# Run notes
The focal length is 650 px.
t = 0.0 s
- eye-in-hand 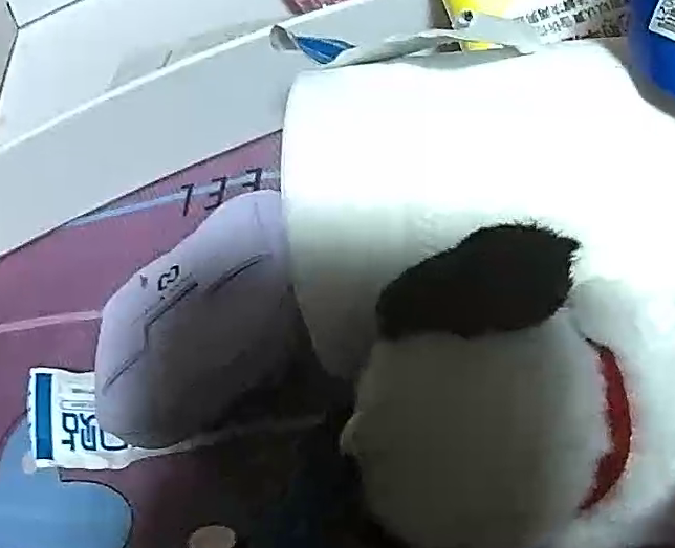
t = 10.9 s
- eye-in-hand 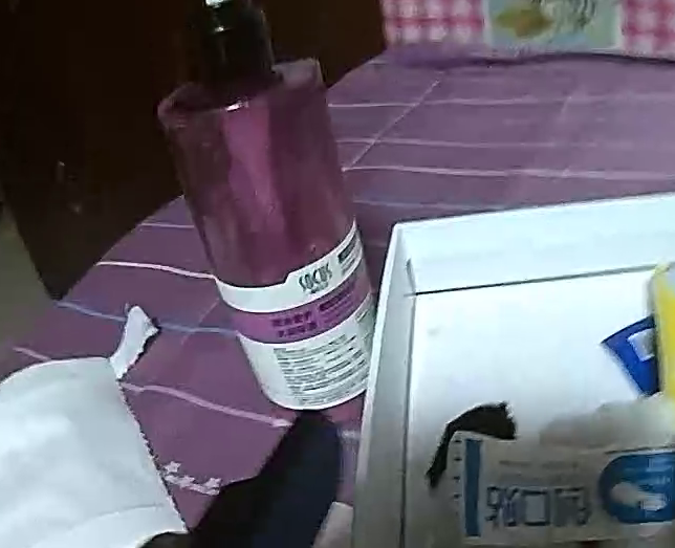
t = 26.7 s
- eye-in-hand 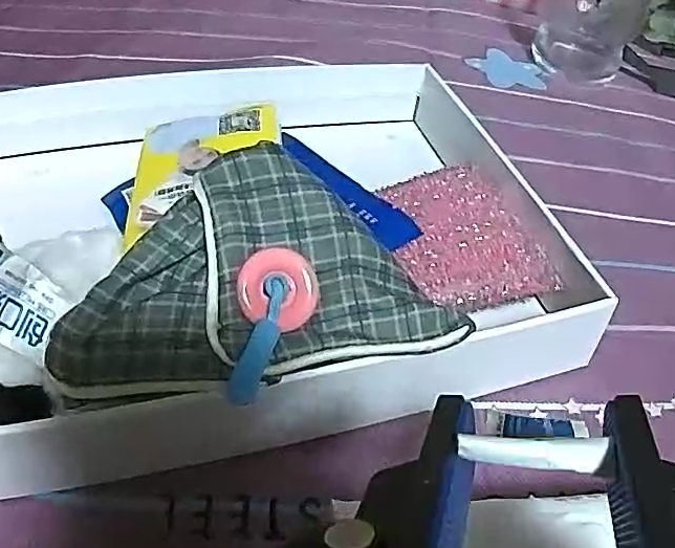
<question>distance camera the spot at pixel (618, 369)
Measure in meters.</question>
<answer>About 0.253 m.</answer>
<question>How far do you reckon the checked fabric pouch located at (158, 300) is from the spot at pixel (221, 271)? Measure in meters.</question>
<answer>About 0.022 m.</answer>
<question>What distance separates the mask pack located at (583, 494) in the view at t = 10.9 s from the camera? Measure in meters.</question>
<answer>About 0.147 m.</answer>
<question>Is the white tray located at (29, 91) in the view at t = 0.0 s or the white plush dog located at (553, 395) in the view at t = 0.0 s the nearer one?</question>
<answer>The white plush dog.</answer>
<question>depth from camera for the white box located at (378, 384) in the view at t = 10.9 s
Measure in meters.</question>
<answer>About 0.208 m.</answer>
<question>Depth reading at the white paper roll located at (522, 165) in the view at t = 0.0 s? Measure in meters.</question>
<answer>About 0.112 m.</answer>
